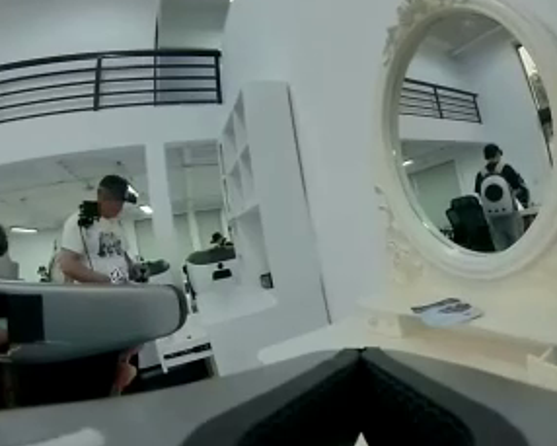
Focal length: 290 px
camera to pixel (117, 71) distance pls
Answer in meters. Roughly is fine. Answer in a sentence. Pixel (117, 71) has a depth from the camera of 3.55 meters.
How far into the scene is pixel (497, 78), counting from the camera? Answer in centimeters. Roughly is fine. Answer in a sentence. The distance from the camera to pixel (497, 78) is 44 centimeters.
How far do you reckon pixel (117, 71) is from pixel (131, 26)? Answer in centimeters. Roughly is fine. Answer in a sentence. The vector from pixel (117, 71) to pixel (131, 26) has a length of 96 centimeters.
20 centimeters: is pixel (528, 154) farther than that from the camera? Yes.
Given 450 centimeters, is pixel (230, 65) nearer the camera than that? Yes.
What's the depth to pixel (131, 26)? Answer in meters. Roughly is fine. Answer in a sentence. In camera coordinates, pixel (131, 26) has a depth of 3.84 meters.
